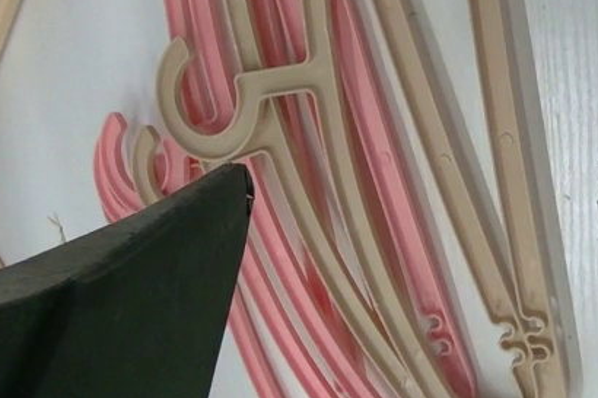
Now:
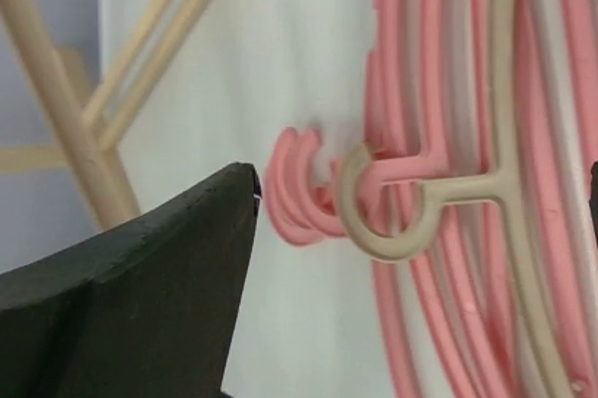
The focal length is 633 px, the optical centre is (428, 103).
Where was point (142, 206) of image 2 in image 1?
out of view
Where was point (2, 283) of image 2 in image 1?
on the gripper
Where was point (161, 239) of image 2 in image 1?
on the gripper
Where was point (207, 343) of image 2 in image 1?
on the gripper
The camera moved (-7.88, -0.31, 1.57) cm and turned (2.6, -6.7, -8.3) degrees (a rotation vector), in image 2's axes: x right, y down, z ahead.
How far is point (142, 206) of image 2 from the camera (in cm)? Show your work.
Match in image 1: out of view, so can't triangulate
Estimated depth ≈ 63.8 cm
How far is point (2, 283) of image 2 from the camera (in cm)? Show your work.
Match in image 1: it moves with the camera, so can't triangulate
Estimated depth ≈ 8.1 cm
